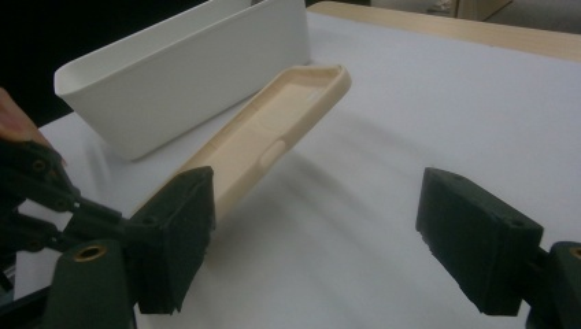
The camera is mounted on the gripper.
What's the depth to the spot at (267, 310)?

18.4cm

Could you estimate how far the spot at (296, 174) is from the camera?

25.8cm

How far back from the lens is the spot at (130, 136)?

30.3cm

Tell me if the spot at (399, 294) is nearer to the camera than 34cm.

yes

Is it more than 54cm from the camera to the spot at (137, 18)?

yes

